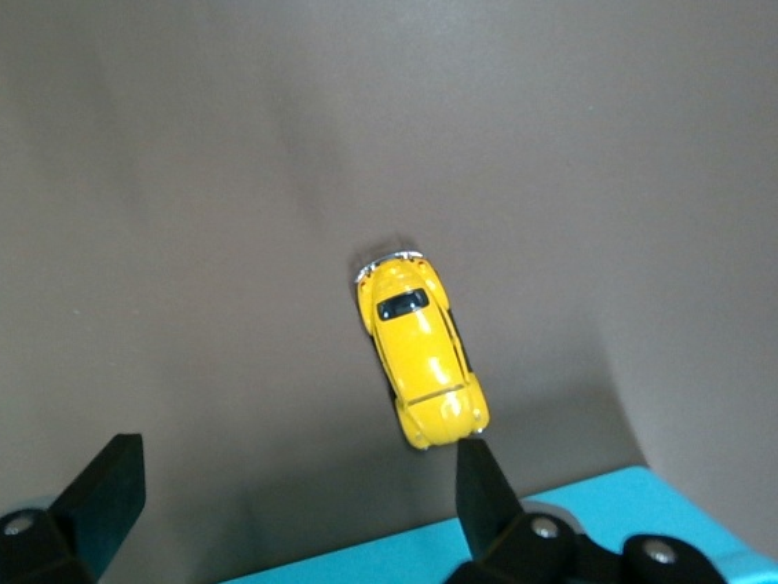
What lateral and vertical jog brings the TCP onto the line toward the car near [420, 349]?
Answer:
5.2 cm right / 0.1 cm up
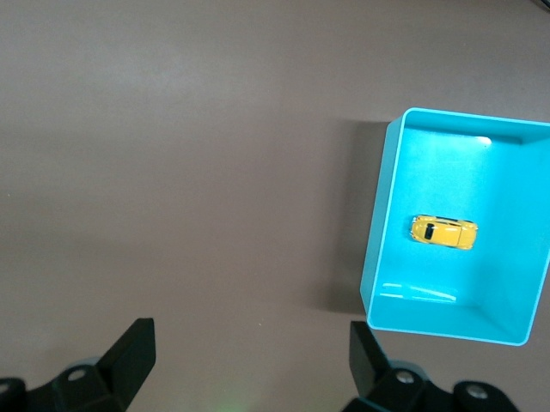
What lateral and vertical jog brings the TCP onto the line toward the bin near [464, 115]?
Answer:
26.1 cm right / 14.9 cm up
